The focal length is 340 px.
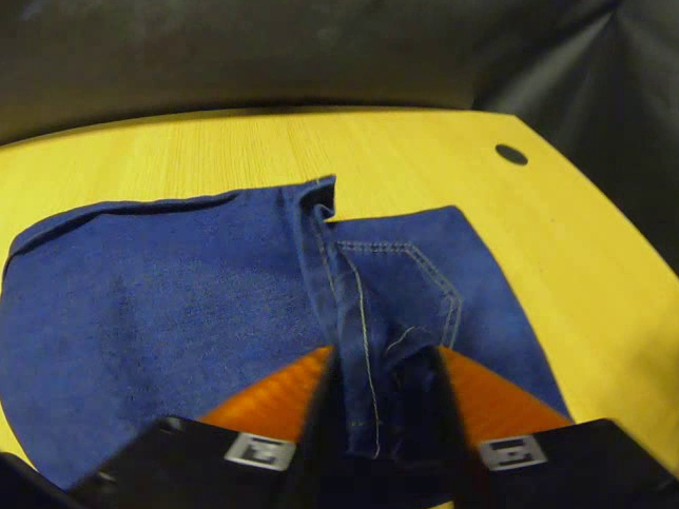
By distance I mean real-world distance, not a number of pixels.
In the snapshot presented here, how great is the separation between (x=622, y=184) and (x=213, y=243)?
0.680 metres

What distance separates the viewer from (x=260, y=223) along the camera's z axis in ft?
0.843

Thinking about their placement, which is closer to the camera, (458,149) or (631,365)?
(631,365)

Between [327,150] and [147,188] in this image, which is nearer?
[147,188]

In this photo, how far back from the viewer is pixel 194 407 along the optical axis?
0.160 meters

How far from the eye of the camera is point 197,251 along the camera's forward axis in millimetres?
228

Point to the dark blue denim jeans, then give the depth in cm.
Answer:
[156, 320], 19.3 cm

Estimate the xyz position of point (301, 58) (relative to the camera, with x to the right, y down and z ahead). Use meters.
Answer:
(-0.055, -0.265, 0.342)

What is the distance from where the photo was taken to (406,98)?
44.7 cm

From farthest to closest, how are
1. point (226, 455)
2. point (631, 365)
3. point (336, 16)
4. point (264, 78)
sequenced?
point (264, 78)
point (336, 16)
point (631, 365)
point (226, 455)

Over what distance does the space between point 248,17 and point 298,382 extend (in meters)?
0.381

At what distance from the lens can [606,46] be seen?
13.29 inches

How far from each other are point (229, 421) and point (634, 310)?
16.45 inches

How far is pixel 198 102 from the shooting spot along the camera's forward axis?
0.353m

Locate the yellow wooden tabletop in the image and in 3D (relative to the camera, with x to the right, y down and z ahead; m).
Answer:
(619, 279), at (0.333, 0.046, 0.304)

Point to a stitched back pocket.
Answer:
[413, 289]

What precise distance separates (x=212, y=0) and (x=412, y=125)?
328mm

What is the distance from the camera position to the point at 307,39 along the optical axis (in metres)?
0.319

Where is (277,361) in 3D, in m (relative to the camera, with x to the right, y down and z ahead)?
(-0.037, 0.071, 0.184)

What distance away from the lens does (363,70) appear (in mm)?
381
